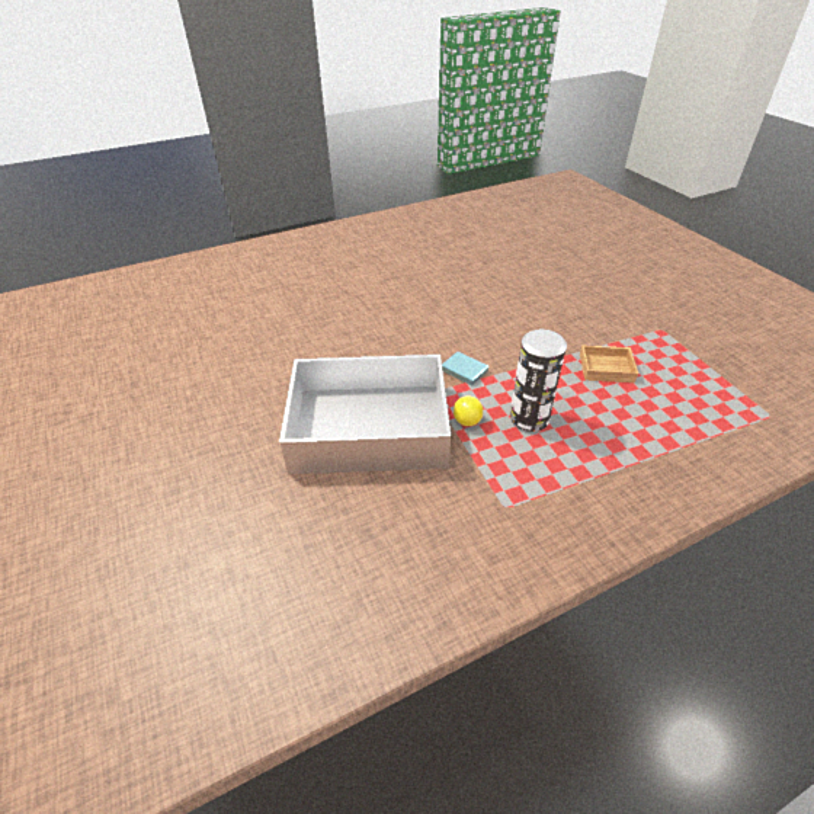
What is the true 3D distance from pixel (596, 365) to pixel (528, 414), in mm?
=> ~191 millimetres.
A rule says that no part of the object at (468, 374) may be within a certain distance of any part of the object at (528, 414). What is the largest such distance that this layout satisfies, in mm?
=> ~75 millimetres.
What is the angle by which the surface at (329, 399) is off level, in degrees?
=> ~0 degrees.
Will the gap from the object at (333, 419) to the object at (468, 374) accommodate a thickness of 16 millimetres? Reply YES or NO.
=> YES.
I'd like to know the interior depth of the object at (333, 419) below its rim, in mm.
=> ~54 millimetres.
